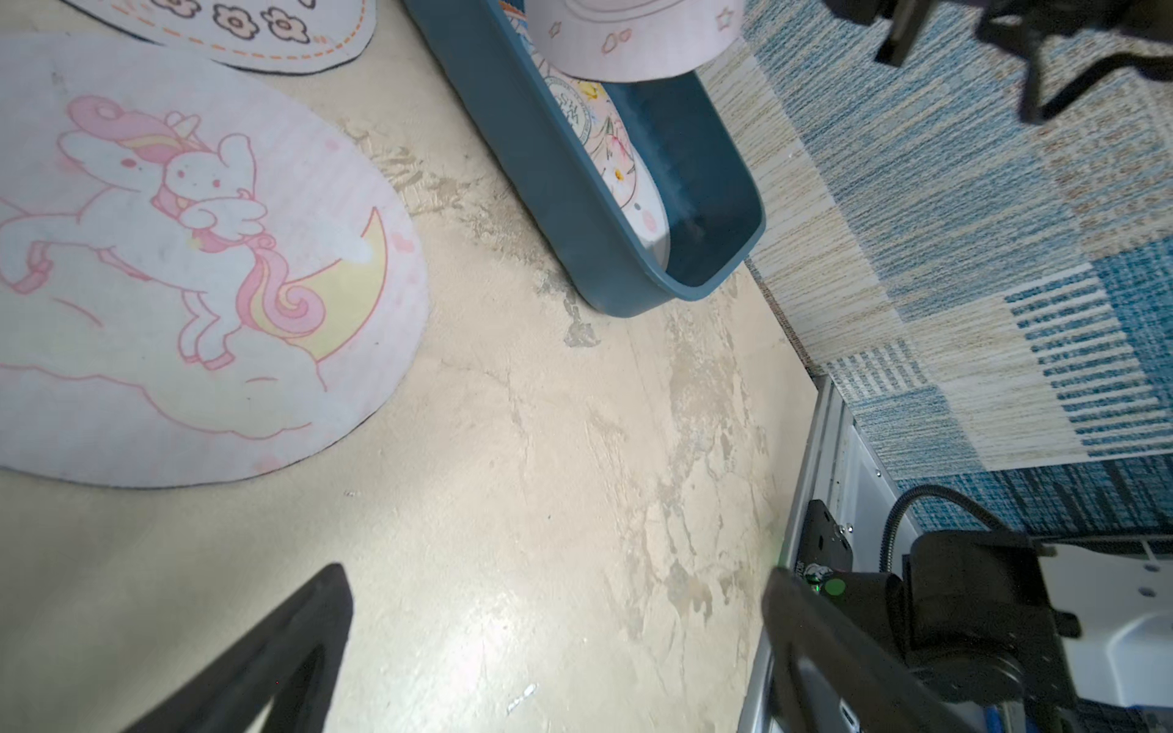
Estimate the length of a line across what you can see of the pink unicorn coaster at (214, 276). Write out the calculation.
True size ~ 17.4 cm
Edges: (213, 64), (213, 481)
Apparent size = 481 - 64 = 417 px
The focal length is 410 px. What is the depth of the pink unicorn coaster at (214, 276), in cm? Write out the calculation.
Depth = focal length * true size / apparent size = 410 * 17.4 / 417 = 17.1 cm
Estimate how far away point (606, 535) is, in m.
0.24
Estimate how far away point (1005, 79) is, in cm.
35.2
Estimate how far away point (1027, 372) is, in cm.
43.5
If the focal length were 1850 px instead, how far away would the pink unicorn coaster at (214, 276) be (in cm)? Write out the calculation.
Depth = focal length * true size / apparent size = 1850 * 17.4 / 417 = 77.2 cm
